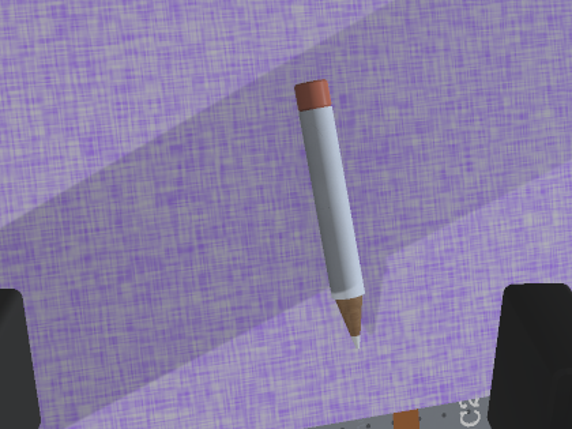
**Question:** Could you estimate how far the marker at pixel (331, 202) is from the camera? Measure in centimetres. A rough figure will do.
**Answer:** Approx. 37 cm.

**Question:** Camera distance of the surface at (213, 213)? Measure in centimetres. A rough figure will do.
**Answer:** Approx. 38 cm.

**Question:** distance from camera to the surface at (407, 307)? Measure in centimetres. A rough figure will do.
**Answer:** Approx. 40 cm.

**Question:** Range to the surface at (388, 37)? Measure in centimetres. A rough figure will do.
**Answer:** Approx. 39 cm.

**Question:** How much distance separates the camera from the surface at (557, 57)? Measure in centimetres. A rough figure will do.
**Answer:** Approx. 41 cm.

**Question:** From where this photo was taken, how far away is the surface at (177, 175)? Measure in centimetres. A rough figure will do.
**Answer:** Approx. 37 cm.

**Question:** How far off is the surface at (361, 60) from whoever took this picture? Measure in centimetres. A rough figure will do.
**Answer:** Approx. 39 cm.

